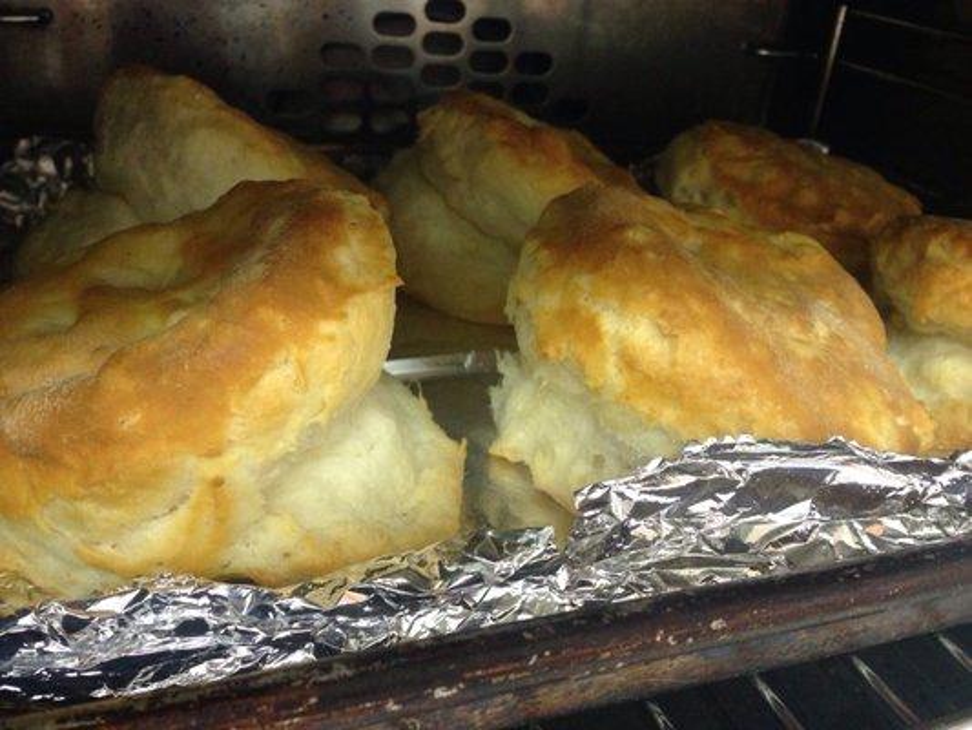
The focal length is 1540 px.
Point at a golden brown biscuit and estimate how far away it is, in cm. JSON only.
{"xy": [682, 344], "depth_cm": 27.9}
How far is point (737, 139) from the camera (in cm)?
37.0
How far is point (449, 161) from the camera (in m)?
0.343
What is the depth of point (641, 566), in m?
0.272
